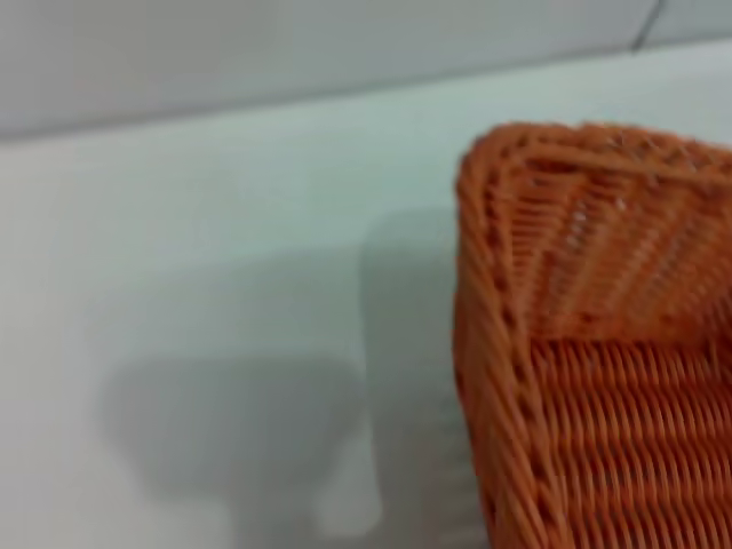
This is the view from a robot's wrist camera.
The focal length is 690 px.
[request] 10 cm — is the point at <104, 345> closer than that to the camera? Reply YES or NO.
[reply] NO.
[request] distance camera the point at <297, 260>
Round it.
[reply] 32 cm.
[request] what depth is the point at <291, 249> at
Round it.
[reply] 33 cm.
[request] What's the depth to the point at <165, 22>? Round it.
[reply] 31 cm.
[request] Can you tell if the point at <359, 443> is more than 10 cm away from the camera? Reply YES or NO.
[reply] YES.
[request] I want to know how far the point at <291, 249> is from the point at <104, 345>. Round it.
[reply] 9 cm.
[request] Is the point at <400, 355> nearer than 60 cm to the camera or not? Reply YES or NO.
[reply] YES.
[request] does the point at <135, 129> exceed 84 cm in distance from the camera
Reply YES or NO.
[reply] NO.
